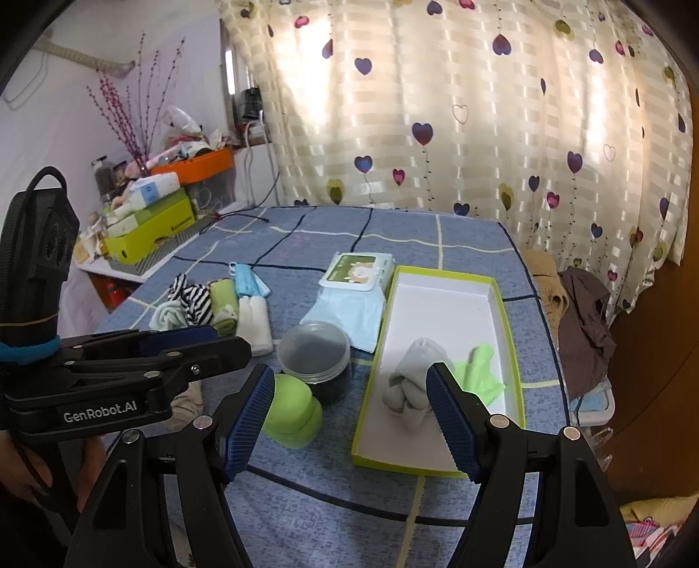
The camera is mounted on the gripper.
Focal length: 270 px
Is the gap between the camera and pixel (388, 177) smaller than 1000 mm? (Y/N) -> Y
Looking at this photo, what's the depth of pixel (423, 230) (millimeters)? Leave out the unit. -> 563
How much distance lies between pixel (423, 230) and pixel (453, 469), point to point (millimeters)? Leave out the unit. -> 483
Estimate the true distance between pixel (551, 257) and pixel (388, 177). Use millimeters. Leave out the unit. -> 487
